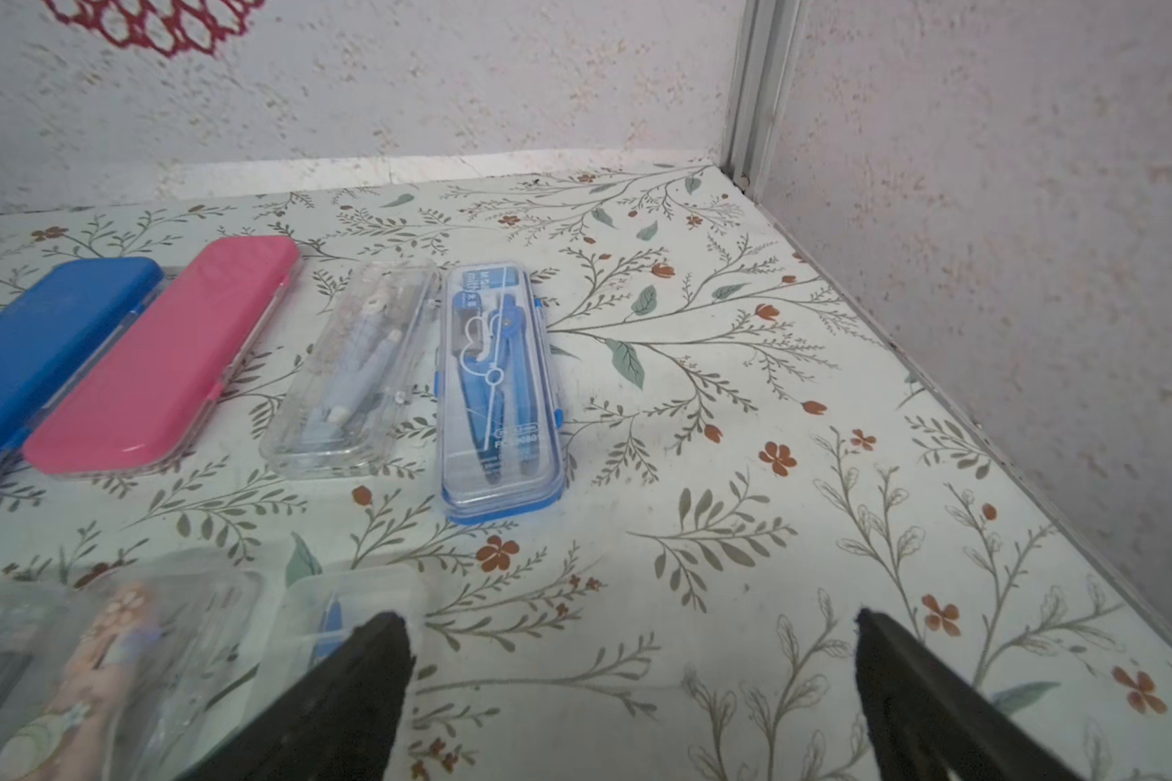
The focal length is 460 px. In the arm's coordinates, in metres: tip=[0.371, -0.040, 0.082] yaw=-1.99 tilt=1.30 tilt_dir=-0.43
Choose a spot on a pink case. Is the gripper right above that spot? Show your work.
Pink case: at (135, 411)
Spot straight below the gripper: (629, 738)
Gap right in the image ≈ -0.212 m
Gap up in the image ≈ 0.099 m
Image right, in the arm's axes = (cos(yaw), sin(yaw)) = (cos(-1.99), sin(-1.99)) = (-0.407, -0.913)
Image up, in the arm's axes = (-sin(yaw), cos(yaw)) = (0.913, -0.407)
Move = gap right × image right + gap up × image up = -0.212 × (-0.407, -0.913) + 0.099 × (0.913, -0.407) = (0.177, 0.153) m
New position = tip + move = (0.371, -0.040) + (0.177, 0.153) = (0.548, 0.113) m
Distance to move = √(0.177² + 0.153²) = 0.234 m
Lined up (within 0.02 m)? 0.234 ≥ 0.02, so no
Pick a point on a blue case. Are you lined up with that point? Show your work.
Blue case: at (112, 288)
Spot straight below the gripper: (629, 738)
Gap right in the image ≈ -0.287 m
Gap up in the image ≈ 0.181 m
Image right, in the arm's axes = (cos(yaw), sin(yaw)) = (cos(-1.99), sin(-1.99)) = (-0.407, -0.913)
Image up, in the arm's axes = (-sin(yaw), cos(yaw)) = (0.913, -0.407)
Move = gap right × image right + gap up × image up = -0.287 × (-0.407, -0.913) + 0.181 × (0.913, -0.407) = (0.282, 0.188) m
New position = tip + move = (0.371, -0.040) + (0.282, 0.188) = (0.653, 0.148) m
Distance to move = √(0.282² + 0.188²) = 0.339 m
Lined up (within 0.02 m)? 0.339 ≥ 0.02, so no
